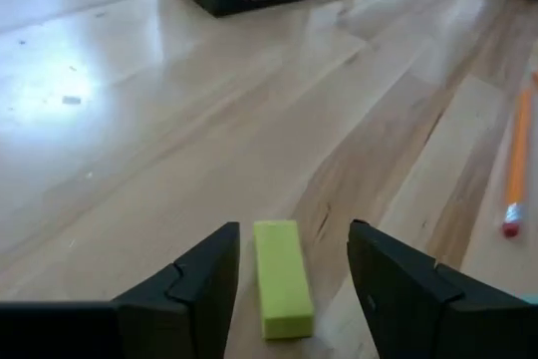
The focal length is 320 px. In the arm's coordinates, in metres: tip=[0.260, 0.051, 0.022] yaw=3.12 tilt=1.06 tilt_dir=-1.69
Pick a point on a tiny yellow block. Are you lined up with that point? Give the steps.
Tiny yellow block: pixel (280, 277)
Going straight down, the gripper lands at: (279, 283)
Error right in the picture ~ 0.001 m
Error up in the picture ~ 0.002 m
Picture right, in the arm's axes = (cos(yaw), sin(yaw)) = (cos(3.12), sin(3.12)) = (-1.000, 0.022)
Picture up, in the arm's axes = (-sin(yaw), cos(yaw)) = (-0.022, -1.000)
Move = error right * picture right + error up * picture up = 0.001 * (-1.000, 0.022) + 0.002 * (-0.022, -1.000) = (-0.001, -0.002) m
Target = tip + move = (0.260, 0.051) + (-0.001, -0.002) = (0.259, 0.049) m
Length of the move = sqrt((-0.001)**2 + (-0.002)**2) = 0.002 m
Lined up (within 0.02 m)? 0.002 < 0.02, so yes
